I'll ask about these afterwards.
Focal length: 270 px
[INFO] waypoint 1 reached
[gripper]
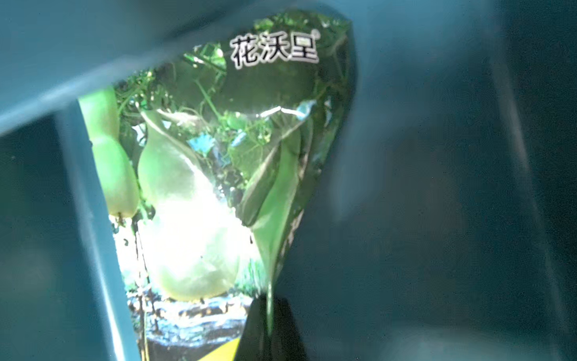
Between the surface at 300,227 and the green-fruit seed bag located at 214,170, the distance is 5.5 cm.
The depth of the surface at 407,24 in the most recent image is 9.8 cm.
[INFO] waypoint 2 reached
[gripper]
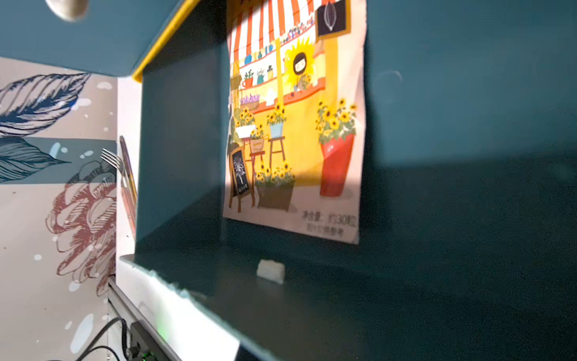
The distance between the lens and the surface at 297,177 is 13.3 cm.
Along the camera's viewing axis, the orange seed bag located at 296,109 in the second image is 13.7 cm out.
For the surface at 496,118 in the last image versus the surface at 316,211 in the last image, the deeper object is the surface at 316,211 in the last image.
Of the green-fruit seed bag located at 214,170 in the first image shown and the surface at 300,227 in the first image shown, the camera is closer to the green-fruit seed bag located at 214,170 in the first image shown.
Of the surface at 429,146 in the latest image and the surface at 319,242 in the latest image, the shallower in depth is the surface at 429,146 in the latest image.
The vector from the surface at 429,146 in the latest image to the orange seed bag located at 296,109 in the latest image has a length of 6.3 cm.
